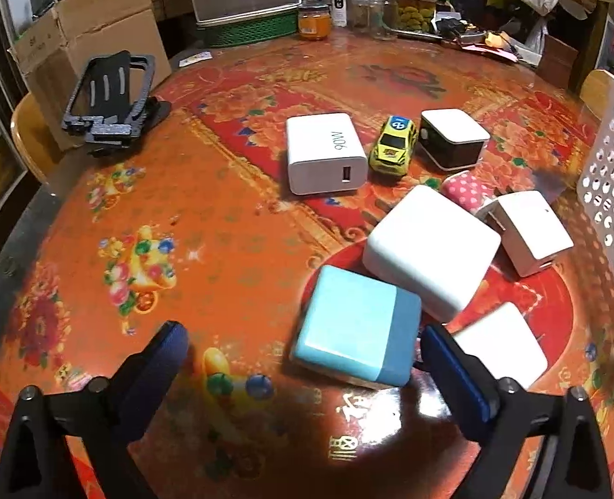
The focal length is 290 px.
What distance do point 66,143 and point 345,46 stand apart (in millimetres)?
481

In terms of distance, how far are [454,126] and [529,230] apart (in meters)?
0.100

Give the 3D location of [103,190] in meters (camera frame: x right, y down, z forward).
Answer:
(-0.199, -0.057, 0.224)

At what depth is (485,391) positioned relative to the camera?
2.54 inches

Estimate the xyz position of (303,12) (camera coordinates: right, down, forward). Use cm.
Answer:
(-0.6, -44.0, 40.0)

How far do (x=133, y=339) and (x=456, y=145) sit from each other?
24.8 centimetres

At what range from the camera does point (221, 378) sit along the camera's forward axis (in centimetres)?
12.9

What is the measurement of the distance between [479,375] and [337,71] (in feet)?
1.256

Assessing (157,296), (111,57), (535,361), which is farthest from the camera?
(111,57)

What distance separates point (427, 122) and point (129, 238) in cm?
24.4

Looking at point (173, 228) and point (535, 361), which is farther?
point (173, 228)

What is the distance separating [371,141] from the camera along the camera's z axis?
23.0 centimetres

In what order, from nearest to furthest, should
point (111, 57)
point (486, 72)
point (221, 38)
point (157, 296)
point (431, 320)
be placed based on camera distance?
point (431, 320) → point (157, 296) → point (111, 57) → point (486, 72) → point (221, 38)

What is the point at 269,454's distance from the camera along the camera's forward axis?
107mm

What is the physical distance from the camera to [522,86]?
0.336 m

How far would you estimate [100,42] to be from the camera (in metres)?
0.216

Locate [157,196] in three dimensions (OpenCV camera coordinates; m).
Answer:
(-0.122, -0.043, 0.209)

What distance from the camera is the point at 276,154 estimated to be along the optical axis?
0.226 meters

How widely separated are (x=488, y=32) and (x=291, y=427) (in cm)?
75.7

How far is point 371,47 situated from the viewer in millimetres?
406

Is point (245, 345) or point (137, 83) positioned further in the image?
point (137, 83)

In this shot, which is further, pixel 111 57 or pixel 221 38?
pixel 221 38

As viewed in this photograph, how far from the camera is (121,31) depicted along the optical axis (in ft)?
0.802
